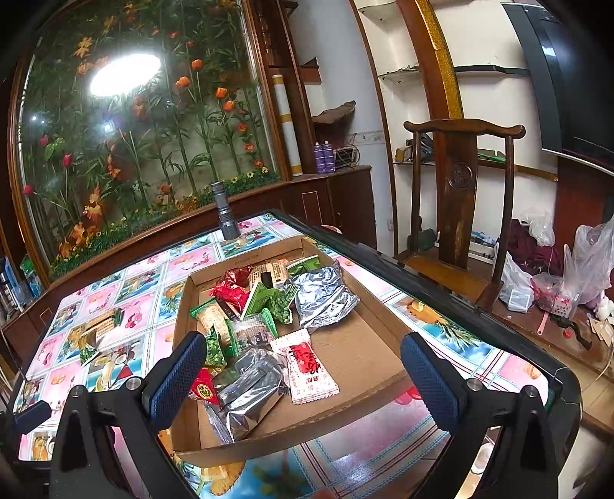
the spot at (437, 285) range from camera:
26.8 centimetres
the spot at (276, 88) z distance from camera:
131.1 centimetres
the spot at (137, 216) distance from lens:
114.2 centimetres
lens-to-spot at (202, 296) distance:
36.1 centimetres
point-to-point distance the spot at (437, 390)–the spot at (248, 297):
23.2 centimetres
